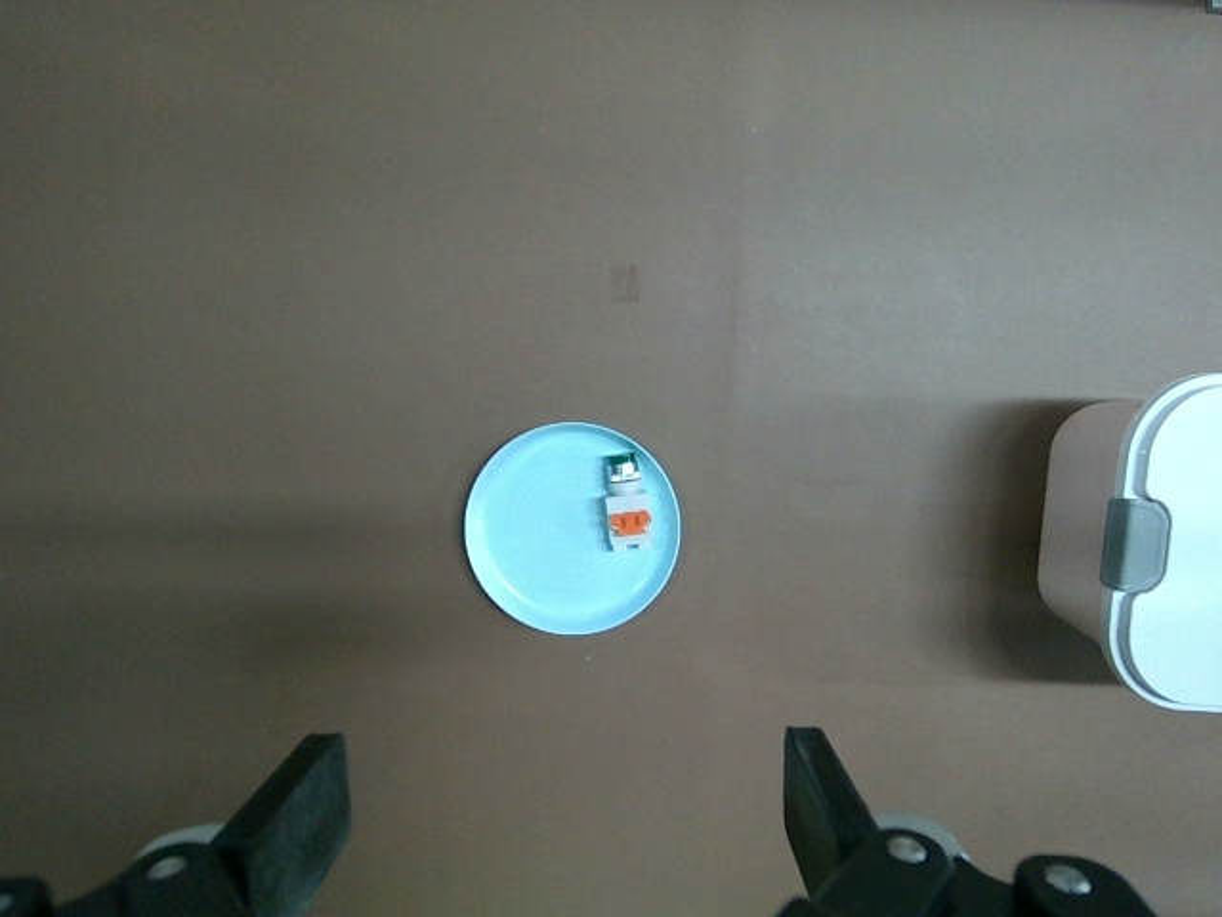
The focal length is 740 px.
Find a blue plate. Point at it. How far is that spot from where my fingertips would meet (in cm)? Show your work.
Where the fingertips would meet: at (571, 746), depth ≈ 16.4 cm
Blue plate: at (541, 554), depth ≈ 64.7 cm
Ahead = object depth - fingertip depth = 64.7 - 16.4 = 48.3 cm
Right of the fingertips ≈ -5.6 cm
Down from the fingertips ≈ 1.4 cm
Distance = sqrt(ahead^2 + right^2 + down^2) = sqrt(48.3^2 + (-5.6)^2 + 1.4^2) = 48.6 cm
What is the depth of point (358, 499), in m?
0.643
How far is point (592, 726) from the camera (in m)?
0.667
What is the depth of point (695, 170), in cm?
62.2
